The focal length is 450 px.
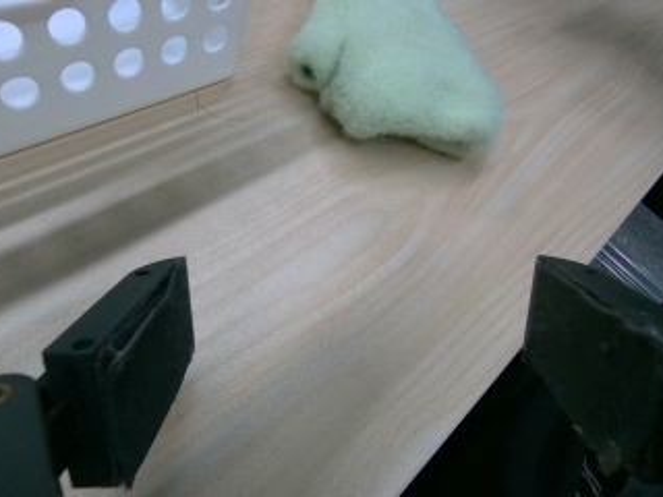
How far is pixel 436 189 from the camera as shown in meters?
0.171

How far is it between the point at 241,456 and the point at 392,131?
11.2 centimetres

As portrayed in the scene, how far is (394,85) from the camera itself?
156 mm

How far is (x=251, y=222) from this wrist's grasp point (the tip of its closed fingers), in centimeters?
4.5

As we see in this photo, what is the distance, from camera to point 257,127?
0.161m

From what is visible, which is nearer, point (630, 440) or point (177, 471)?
point (630, 440)

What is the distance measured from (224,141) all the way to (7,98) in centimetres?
6.1

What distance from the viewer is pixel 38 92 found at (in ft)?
0.382

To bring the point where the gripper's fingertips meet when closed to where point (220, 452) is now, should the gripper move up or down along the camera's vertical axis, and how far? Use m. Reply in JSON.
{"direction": "down", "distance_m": 0.040}

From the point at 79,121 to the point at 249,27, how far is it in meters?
0.088

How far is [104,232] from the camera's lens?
0.406 feet

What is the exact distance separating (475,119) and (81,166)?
13.4 centimetres

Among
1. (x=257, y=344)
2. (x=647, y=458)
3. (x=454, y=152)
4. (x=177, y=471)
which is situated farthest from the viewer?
(x=454, y=152)

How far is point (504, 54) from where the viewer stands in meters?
0.239

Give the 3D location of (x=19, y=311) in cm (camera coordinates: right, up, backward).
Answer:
(-7.5, -1.5, -10.7)

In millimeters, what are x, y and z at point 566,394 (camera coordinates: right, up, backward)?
(43, -27, -83)

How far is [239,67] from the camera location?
17.4 cm

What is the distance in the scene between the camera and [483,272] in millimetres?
157

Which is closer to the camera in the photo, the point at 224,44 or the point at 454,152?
the point at 224,44

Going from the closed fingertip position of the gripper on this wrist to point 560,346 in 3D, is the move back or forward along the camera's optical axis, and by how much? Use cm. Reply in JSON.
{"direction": "back", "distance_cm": 2.9}

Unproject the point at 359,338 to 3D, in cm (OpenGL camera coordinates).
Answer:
(0.8, -2.6, -13.0)

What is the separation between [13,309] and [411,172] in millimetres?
133

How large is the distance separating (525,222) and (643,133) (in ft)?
0.394

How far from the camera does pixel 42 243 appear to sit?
117 mm

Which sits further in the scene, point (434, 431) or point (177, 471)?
point (434, 431)

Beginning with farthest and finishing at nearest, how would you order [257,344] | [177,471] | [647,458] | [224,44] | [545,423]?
[545,423] > [224,44] > [257,344] > [177,471] > [647,458]

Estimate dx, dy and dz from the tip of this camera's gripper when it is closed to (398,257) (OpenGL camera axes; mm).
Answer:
(14, 4, -36)
